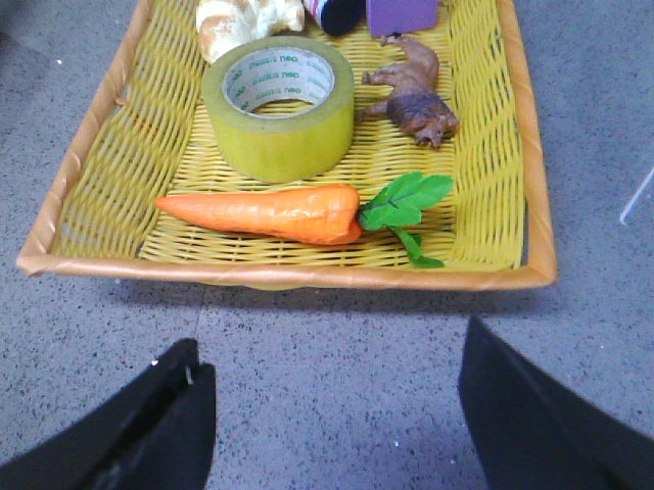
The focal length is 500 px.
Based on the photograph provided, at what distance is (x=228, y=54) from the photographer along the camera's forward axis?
1.274 feet

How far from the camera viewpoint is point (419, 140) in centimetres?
37.7

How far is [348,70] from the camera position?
37.2cm

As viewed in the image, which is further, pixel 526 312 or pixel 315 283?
pixel 526 312

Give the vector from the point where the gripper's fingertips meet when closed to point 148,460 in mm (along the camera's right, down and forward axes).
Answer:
(-31, 5, -35)

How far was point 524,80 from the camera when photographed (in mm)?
334

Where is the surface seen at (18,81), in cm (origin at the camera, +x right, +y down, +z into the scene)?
(-28.1, -14.0, 46.7)

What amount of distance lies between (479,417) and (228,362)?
9.15 inches

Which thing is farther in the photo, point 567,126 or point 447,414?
point 567,126

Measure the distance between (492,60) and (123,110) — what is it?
0.885 ft

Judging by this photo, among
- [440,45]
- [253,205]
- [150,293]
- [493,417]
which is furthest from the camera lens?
[440,45]

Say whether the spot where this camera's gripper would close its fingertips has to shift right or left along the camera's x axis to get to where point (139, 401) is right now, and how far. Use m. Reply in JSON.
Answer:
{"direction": "left", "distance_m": 0.034}

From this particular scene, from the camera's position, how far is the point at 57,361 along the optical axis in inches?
12.51

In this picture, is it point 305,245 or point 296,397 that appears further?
point 305,245

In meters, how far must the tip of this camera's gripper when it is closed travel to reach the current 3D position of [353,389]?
0.195

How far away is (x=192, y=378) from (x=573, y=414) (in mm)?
69

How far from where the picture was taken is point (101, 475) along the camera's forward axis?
0.066 meters

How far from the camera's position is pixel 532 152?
30.2 centimetres

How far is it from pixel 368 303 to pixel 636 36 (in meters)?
0.374

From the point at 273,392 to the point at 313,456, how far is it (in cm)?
4.3

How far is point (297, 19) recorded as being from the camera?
0.448 m

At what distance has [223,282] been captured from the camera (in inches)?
10.56

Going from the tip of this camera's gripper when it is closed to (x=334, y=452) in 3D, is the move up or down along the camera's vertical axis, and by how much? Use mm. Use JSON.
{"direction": "down", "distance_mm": 91}

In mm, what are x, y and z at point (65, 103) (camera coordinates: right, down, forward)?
(-227, -114, 447)

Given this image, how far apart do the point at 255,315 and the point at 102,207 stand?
0.119 metres

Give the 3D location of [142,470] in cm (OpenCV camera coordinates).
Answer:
(-2.8, 3.7, 7.9)

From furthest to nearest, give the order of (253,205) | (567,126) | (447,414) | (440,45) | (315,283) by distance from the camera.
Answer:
1. (440,45)
2. (567,126)
3. (253,205)
4. (447,414)
5. (315,283)
